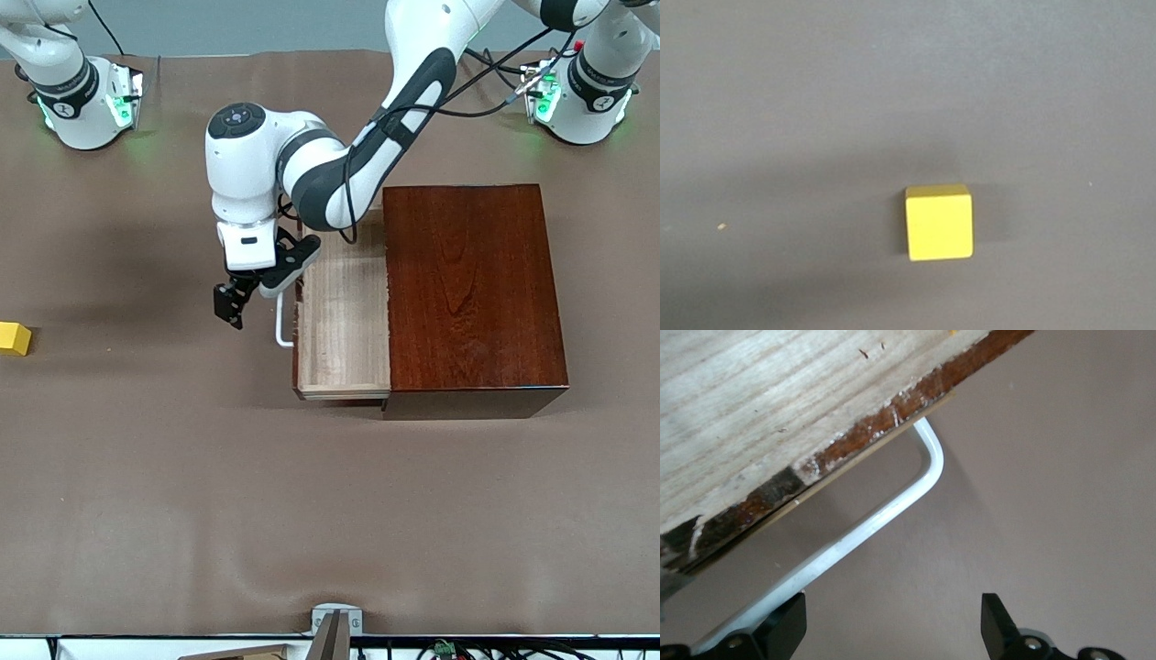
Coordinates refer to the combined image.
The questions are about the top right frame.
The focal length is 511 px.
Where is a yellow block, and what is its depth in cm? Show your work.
Position in the image: (939, 223)
Endpoints: (907, 224), (974, 220)
Size in the image = √((974 - 907)² + (224 - 220)²) = 67 px
Physical size ≈ 5.2 cm
Depth = focal length × physical size / size in the image = 511 × 5.2 / 67 = 39.7 cm
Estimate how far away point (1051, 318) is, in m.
0.47
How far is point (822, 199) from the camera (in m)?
0.43
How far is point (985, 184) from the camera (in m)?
0.43
